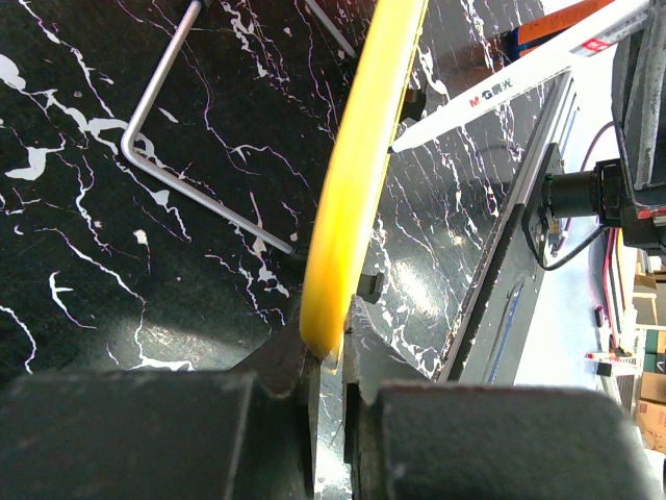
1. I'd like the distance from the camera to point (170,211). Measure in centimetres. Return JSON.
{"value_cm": 19.2}
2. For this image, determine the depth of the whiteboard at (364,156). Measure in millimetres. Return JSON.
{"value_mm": 90}
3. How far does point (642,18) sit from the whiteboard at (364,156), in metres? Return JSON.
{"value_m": 0.084}
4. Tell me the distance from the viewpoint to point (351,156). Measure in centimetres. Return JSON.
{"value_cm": 9.0}
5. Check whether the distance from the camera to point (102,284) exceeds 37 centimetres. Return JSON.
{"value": false}
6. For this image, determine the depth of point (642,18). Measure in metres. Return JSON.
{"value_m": 0.104}
